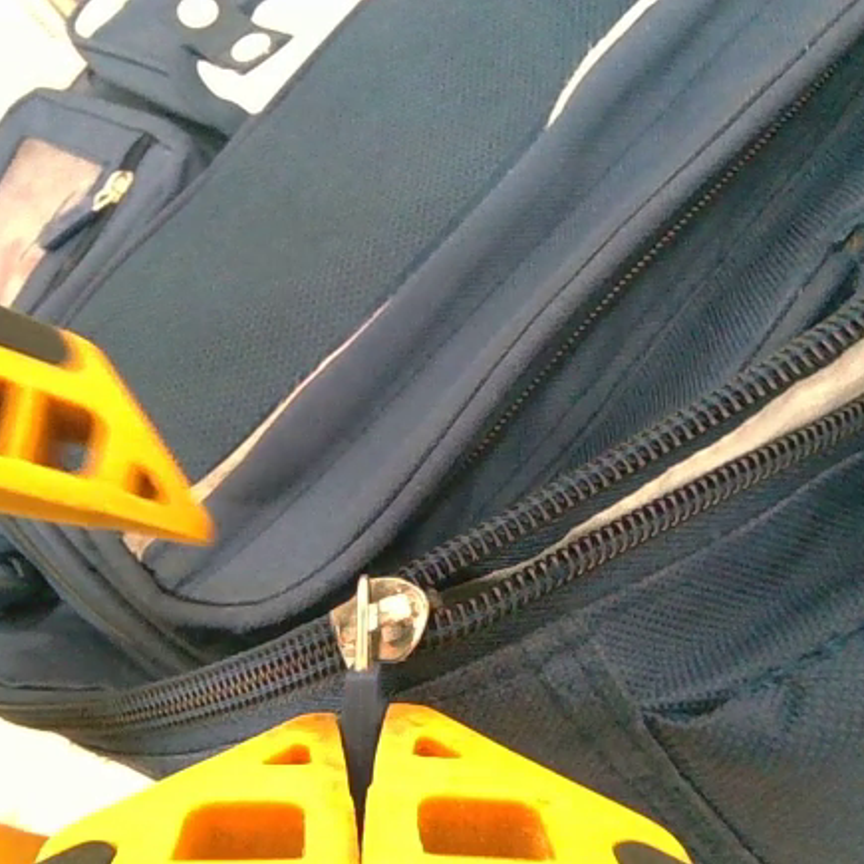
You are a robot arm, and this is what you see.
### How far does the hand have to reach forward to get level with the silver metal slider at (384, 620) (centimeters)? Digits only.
1.4

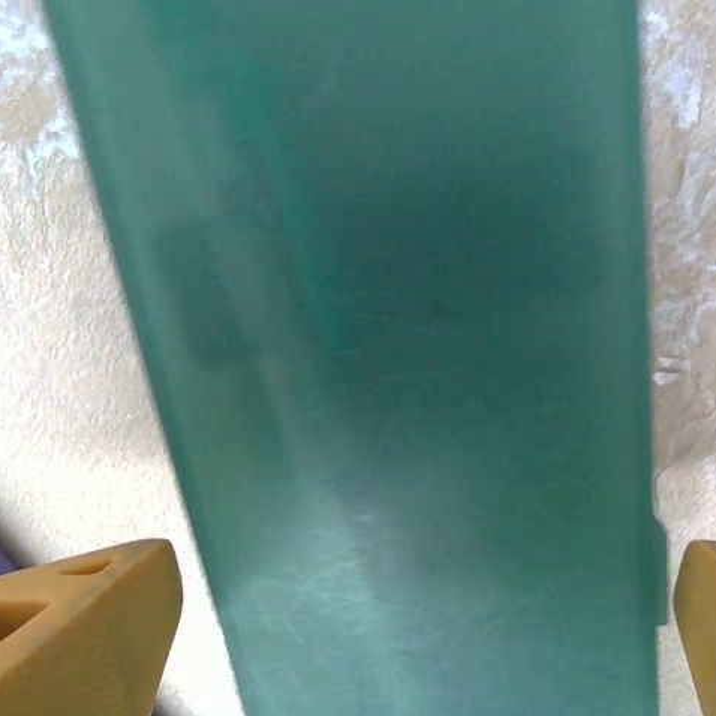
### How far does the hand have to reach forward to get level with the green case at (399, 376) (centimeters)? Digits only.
2.4

